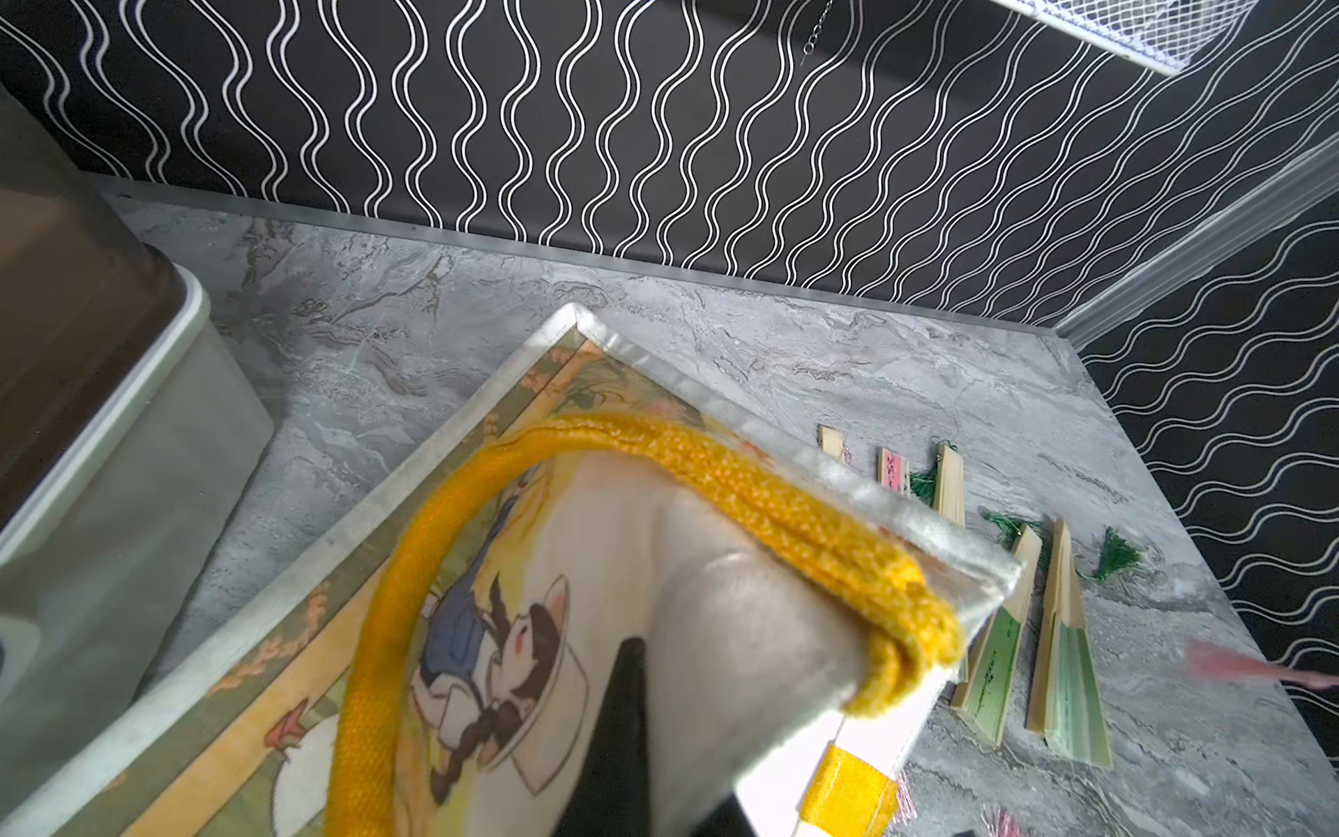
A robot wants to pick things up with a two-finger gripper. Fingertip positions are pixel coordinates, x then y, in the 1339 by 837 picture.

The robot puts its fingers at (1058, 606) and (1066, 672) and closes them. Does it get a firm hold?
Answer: No

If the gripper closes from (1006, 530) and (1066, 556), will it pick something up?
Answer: No

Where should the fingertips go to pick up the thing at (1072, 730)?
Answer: [[1022, 600], [1103, 674]]

